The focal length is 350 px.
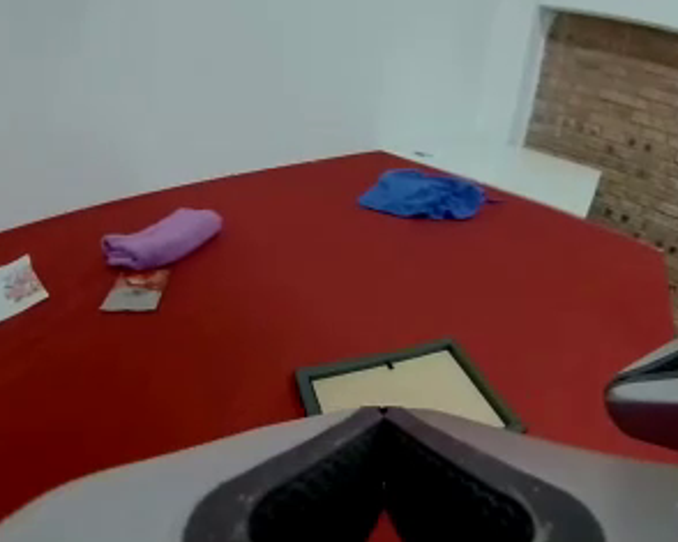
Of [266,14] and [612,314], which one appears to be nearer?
[612,314]

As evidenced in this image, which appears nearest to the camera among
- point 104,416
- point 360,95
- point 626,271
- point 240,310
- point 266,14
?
point 104,416

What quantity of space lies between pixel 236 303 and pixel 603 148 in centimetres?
174.5

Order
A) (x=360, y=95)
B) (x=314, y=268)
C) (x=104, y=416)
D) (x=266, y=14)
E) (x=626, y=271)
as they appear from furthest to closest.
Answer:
(x=360, y=95) → (x=266, y=14) → (x=626, y=271) → (x=314, y=268) → (x=104, y=416)

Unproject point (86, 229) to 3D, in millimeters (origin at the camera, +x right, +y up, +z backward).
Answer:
(-375, 55, -462)

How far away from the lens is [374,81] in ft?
2.869

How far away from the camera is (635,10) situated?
873 mm

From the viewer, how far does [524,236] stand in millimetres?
562

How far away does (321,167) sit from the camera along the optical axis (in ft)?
2.627

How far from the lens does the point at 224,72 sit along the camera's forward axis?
0.590 meters

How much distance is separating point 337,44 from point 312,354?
0.744m

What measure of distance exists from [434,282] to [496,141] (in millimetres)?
1309

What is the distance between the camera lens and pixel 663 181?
1.155 meters

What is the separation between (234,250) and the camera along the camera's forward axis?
17.71 inches

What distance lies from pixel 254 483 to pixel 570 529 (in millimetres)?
62

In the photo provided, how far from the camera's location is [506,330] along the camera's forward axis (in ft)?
1.148

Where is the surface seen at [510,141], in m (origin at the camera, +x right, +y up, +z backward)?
(0.805, 0.607, -1.447)

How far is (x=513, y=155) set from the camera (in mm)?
1187

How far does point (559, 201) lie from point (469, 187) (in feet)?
0.952

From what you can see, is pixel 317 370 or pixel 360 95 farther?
pixel 360 95

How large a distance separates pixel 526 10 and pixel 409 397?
1.679 m

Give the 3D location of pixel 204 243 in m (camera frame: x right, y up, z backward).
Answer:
(-0.182, 0.036, -0.457)

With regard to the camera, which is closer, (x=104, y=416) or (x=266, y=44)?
(x=104, y=416)
